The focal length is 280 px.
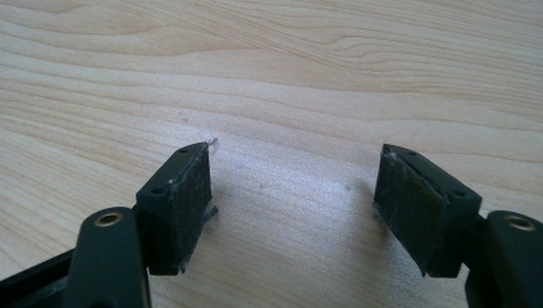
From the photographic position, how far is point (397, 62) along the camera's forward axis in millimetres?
140

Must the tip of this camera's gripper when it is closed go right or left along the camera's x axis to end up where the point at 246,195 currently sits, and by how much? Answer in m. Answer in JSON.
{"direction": "left", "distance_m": 0.018}

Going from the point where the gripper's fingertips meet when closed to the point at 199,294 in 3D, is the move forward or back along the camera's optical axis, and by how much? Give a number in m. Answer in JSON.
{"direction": "back", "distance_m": 0.023}

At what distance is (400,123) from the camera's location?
0.122 m

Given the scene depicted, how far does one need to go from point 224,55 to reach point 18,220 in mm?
109

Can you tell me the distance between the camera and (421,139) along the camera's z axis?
118 millimetres

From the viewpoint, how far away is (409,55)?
142 millimetres

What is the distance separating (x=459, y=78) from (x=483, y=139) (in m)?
0.035

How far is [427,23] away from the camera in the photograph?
0.154m

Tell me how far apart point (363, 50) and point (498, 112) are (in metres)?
0.068

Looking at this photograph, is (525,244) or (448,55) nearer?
(525,244)

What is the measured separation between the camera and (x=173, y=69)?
13.7 centimetres

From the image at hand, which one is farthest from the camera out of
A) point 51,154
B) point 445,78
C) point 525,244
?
point 445,78

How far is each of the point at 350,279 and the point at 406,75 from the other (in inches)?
3.92

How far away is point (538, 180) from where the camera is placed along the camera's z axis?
0.358ft

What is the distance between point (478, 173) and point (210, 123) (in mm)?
112

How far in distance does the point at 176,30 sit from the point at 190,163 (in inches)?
4.13

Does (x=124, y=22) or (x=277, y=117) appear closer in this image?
(x=277, y=117)

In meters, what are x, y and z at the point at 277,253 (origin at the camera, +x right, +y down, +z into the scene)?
(0.002, 0.034, 0.096)

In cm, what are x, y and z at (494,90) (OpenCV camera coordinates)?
(10.6, -3.0, 13.1)

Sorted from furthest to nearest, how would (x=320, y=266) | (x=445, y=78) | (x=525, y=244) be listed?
(x=445, y=78)
(x=320, y=266)
(x=525, y=244)

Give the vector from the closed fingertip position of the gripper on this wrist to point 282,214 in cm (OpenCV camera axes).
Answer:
(-0.5, 1.6, -1.0)

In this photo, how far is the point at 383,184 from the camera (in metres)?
0.087

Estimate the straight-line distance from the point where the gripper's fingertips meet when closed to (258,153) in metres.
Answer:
0.016

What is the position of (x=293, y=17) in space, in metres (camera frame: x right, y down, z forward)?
(0.013, -0.077, 0.157)

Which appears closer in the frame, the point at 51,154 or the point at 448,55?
the point at 51,154

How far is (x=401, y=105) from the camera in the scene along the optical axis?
12.7 centimetres
